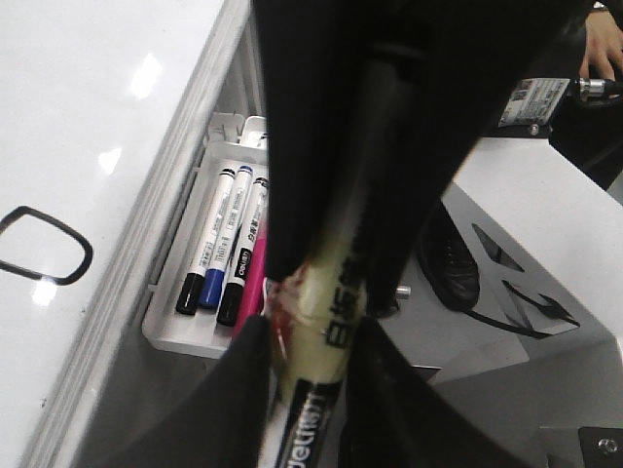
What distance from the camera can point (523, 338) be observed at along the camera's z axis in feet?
1.649

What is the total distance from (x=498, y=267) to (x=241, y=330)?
0.397 metres

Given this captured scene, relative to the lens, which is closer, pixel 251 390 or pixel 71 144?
pixel 251 390

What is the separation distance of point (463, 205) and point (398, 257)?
35.2 centimetres

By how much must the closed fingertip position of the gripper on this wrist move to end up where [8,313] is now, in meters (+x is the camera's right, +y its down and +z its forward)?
(-0.113, 0.004, 0.065)

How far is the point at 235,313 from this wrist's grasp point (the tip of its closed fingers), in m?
0.283

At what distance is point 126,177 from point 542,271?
34.2 cm

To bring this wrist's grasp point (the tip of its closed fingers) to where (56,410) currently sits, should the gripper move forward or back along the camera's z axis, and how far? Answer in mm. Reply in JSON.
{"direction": "forward", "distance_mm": 65}

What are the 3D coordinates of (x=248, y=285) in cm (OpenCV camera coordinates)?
(-5.3, 5.9, 40.3)

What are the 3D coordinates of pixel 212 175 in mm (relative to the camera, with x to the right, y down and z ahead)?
(-99, -38, 479)

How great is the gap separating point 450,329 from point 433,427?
1.176 m

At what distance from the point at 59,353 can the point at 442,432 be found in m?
0.168

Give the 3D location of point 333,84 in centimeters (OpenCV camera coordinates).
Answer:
(0.3, -2.1, 7.8)

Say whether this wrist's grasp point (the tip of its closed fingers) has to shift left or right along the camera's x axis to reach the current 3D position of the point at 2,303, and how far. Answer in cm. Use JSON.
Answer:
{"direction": "left", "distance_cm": 11.5}

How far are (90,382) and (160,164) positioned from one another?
110 mm

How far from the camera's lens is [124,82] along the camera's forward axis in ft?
0.820

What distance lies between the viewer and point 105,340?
0.656 feet

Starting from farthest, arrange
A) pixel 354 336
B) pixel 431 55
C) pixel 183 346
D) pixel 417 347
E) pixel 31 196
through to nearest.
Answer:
pixel 417 347, pixel 183 346, pixel 31 196, pixel 354 336, pixel 431 55

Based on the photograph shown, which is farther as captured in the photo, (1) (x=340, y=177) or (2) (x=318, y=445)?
(2) (x=318, y=445)

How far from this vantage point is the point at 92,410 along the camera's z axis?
18.7 centimetres

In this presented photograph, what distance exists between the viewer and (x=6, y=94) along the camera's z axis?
20.6 cm

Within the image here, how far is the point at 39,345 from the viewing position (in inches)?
7.26

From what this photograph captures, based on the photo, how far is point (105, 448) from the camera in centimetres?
21.0

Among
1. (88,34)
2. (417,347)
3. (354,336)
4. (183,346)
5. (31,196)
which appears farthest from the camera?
(417,347)

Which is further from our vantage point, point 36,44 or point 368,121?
point 36,44

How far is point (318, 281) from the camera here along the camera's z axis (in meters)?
0.098

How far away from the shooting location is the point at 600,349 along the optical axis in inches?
16.53
